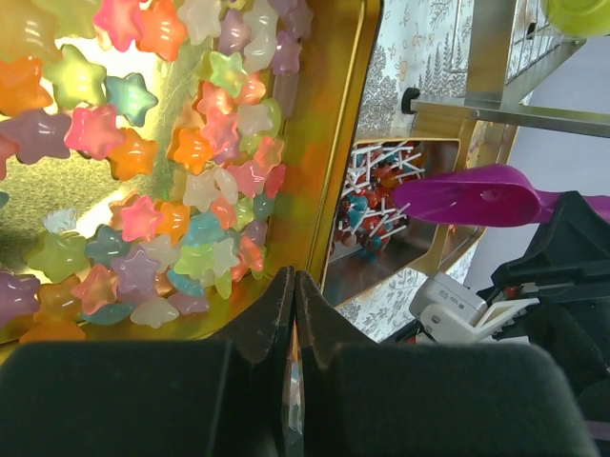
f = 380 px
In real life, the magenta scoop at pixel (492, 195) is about 5.3 inches long.
